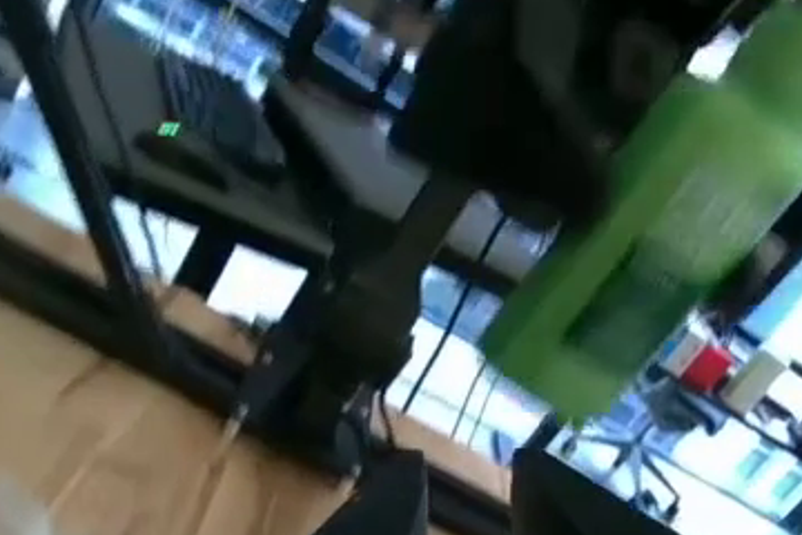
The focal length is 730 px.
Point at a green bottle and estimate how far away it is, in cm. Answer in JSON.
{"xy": [711, 168], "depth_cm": 14.6}
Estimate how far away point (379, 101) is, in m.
0.213
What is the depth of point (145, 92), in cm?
100.9
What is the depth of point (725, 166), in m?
0.146
